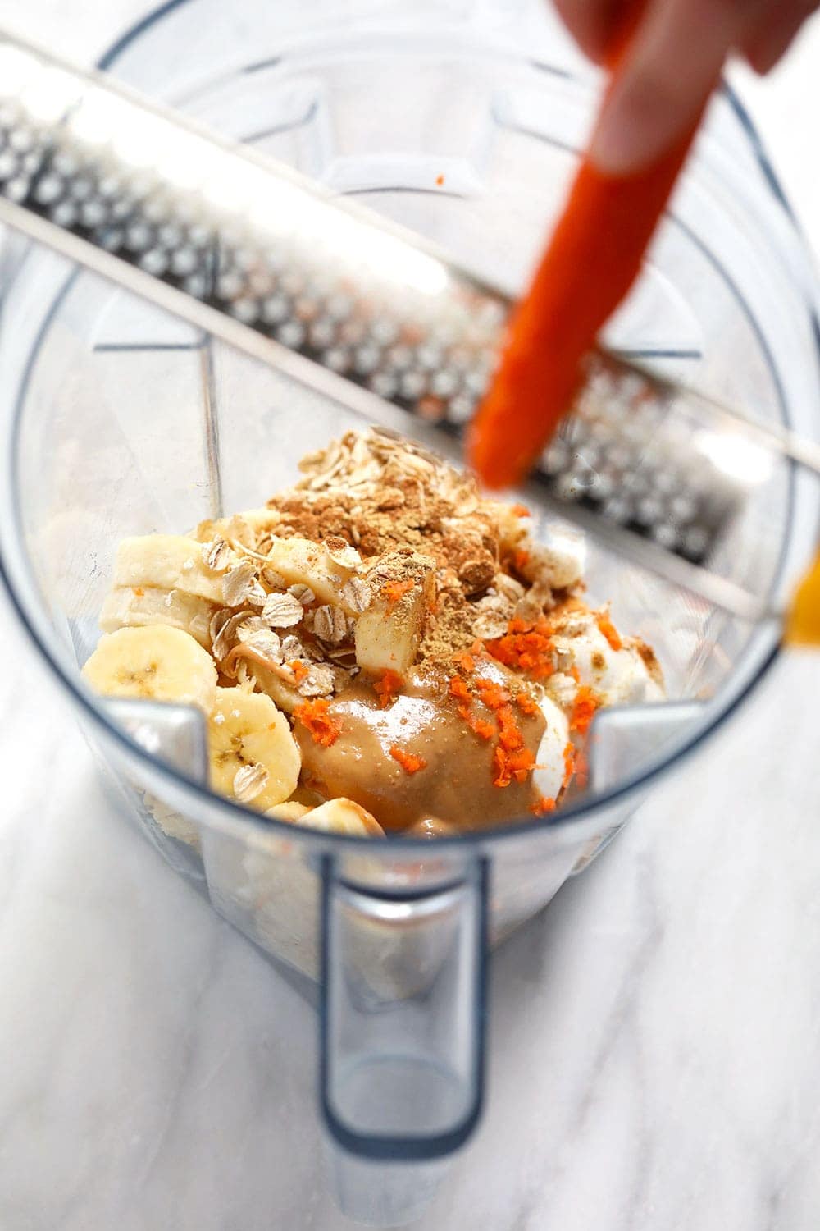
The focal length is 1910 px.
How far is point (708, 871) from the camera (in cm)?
48.0
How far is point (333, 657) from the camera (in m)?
0.454
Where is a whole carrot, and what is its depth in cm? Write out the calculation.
Position in the image: (571, 304)
Endpoints: (489, 485), (640, 5)
Size in the image = √((640 − 489)² + (485 − 5)²) = 503 px
Physical size ≈ 9.8 cm
Depth = focal length × physical size ÷ size in the image = 1910 × 9.8 ÷ 503 = 37.2 cm
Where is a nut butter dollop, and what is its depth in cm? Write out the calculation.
Position in the image: (424, 740)
Endpoints: (294, 733), (530, 777)
Size in the image = √((530 − 294)² + (777 − 733)²) = 240 px
Physical size ≈ 5.5 cm
Depth = focal length × physical size ÷ size in the image = 1910 × 5.5 ÷ 240 = 43.8 cm
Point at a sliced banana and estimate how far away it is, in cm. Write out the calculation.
Position in the image: (154, 666)
Endpoints: (90, 657), (216, 677)
Size in the image = √((216 − 90)² + (677 − 657)²) = 128 px
Physical size ≈ 2.9 cm
Depth = focal length × physical size ÷ size in the image = 1910 × 2.9 ÷ 128 = 43.3 cm
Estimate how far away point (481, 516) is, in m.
0.471
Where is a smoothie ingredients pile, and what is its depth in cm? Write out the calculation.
Position in the image: (374, 645)
Endpoints: (103, 606), (659, 694)
Size in the image = √((659 − 103)² + (694 − 606)²) = 563 px
Physical size ≈ 13.2 cm
Depth = focal length × physical size ÷ size in the image = 1910 × 13.2 ÷ 563 = 44.8 cm
